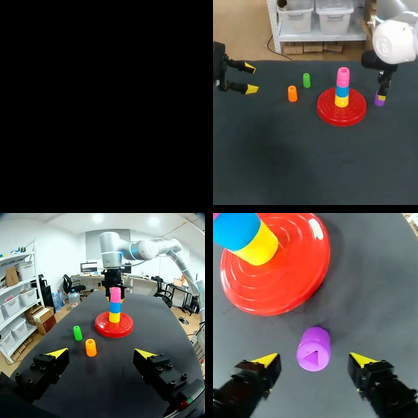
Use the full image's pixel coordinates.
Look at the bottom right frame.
Please tell me whether the purple cylinder at pixel 313,348 or the spot at 402,329 is farther from the camera. Answer: The spot at 402,329.
Estimate depth: the spot at 246,348. (in cm) Answer: 16.3 cm.
hey which is further back, the spot at 381,238 or the spot at 275,377 Answer: The spot at 381,238.
Which one's nearer, the spot at 300,219 or the spot at 394,316? Answer: The spot at 300,219.
Tell me the distance between the camera and the spot at 374,323. (in cm) Answer: 14.4 cm.
